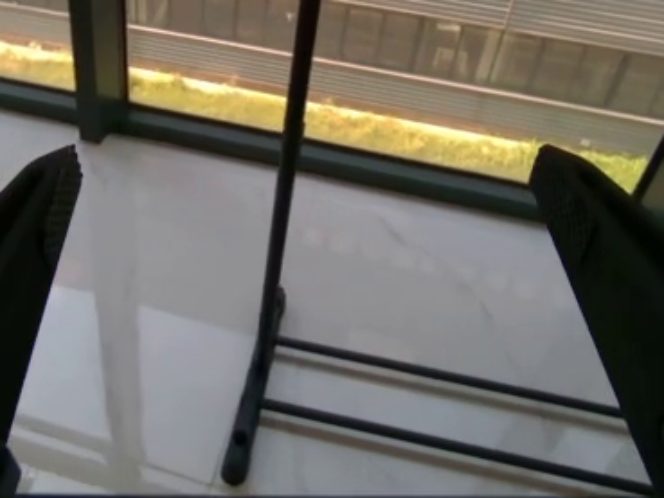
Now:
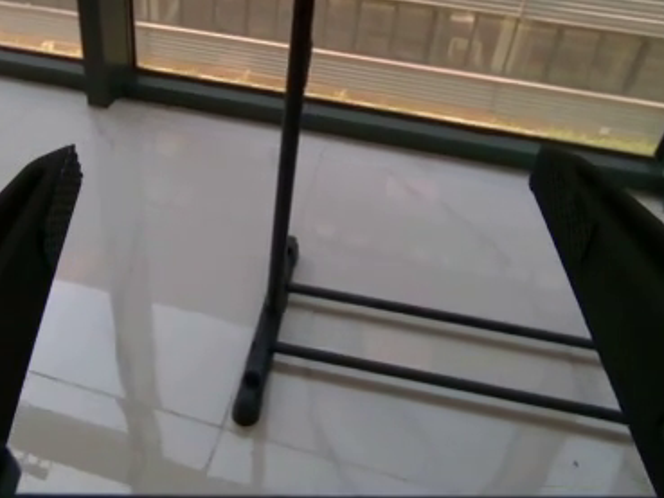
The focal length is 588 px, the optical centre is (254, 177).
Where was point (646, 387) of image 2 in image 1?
on the gripper
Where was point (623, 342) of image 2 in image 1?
on the gripper
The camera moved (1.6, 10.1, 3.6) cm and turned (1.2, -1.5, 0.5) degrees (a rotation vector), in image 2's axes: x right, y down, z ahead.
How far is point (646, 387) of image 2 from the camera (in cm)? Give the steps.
In image 1: it moves with the camera, so can't triangulate
Depth by eye ≈ 16.1 cm
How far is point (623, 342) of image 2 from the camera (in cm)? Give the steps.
In image 1: it moves with the camera, so can't triangulate
Depth by eye ≈ 17.3 cm
